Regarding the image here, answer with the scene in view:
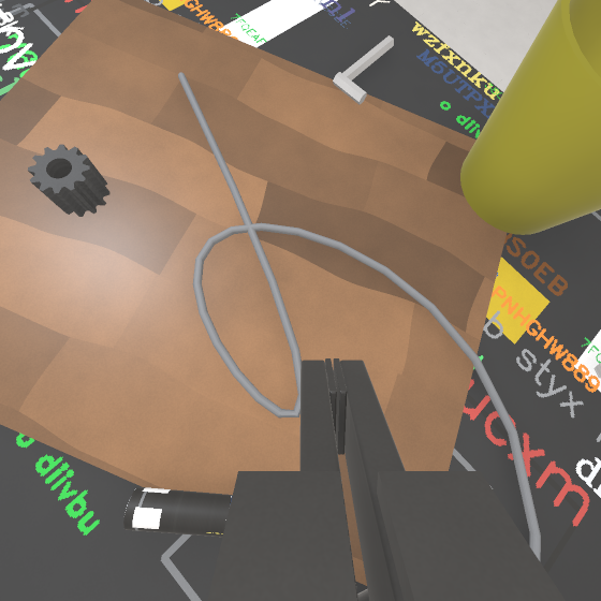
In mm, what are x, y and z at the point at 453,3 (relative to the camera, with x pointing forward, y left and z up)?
(1175, -551, 1069)

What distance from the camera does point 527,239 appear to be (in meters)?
0.191

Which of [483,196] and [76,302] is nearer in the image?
[76,302]

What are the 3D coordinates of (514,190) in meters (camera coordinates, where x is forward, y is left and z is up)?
(0.159, -0.104, 0.053)

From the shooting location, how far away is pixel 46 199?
0.166 meters

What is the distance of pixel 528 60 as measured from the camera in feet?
0.437

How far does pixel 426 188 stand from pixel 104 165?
180 millimetres

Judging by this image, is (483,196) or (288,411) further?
(483,196)

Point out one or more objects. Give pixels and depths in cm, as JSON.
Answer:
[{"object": "hex key", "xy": [357, 69], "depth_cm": 20.3}, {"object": "cup", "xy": [544, 131], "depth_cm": 13.0}, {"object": "gear", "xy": [73, 187], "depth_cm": 14.8}, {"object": "battery", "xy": [177, 512], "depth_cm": 12.3}]

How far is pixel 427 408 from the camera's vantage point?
0.516 ft

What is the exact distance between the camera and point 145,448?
5.54 inches

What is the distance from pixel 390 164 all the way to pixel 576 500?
196 millimetres

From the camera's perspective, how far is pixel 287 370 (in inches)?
6.12

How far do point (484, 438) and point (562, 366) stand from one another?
0.060m

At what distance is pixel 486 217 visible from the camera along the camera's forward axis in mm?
186

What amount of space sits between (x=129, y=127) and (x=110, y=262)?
0.266 ft

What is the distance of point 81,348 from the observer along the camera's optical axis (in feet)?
0.488

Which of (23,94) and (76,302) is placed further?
(23,94)
